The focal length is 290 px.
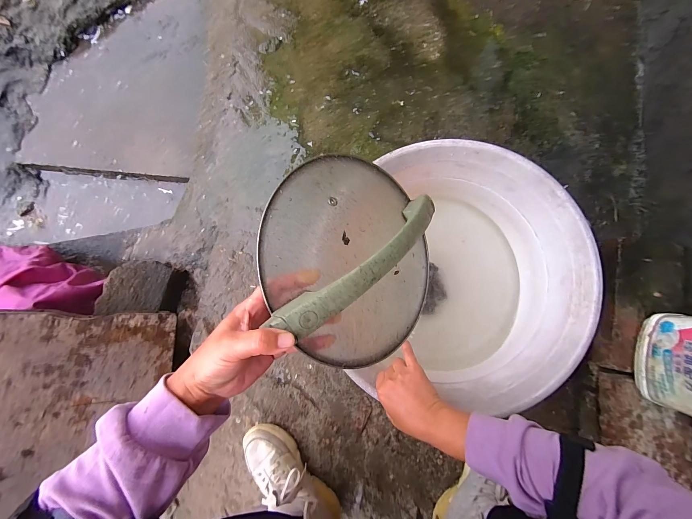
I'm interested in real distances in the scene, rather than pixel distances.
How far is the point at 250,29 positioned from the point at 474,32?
526 mm

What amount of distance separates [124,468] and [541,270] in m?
0.628

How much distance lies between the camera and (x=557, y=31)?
64.6 centimetres

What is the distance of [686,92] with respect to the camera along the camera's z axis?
540 millimetres

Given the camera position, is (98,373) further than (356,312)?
Yes

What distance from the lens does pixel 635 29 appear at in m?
0.647

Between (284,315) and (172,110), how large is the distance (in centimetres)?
83.8

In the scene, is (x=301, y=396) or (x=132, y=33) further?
(x=132, y=33)

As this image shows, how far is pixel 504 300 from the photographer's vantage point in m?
0.602

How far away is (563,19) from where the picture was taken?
64.5cm

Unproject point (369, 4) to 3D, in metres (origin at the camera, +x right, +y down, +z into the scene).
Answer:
(0.055, -0.602, 0.695)

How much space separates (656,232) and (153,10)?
1380mm

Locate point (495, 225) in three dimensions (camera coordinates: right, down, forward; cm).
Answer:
(31.0, -7.1, 61.3)

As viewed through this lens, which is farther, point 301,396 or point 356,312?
point 301,396

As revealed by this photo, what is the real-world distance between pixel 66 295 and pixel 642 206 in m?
1.178

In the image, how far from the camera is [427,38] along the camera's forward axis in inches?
26.81

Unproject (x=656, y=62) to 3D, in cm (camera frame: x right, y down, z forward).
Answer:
(63.4, -40.2, 60.3)

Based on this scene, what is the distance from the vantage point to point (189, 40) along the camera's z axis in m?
0.839

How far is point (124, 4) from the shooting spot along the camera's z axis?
851 mm

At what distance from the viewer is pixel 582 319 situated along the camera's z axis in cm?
45.7

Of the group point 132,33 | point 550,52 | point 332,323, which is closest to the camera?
point 332,323

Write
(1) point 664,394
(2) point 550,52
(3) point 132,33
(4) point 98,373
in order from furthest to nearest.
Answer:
(3) point 132,33, (2) point 550,52, (4) point 98,373, (1) point 664,394

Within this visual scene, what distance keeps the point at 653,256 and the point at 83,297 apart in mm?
1096
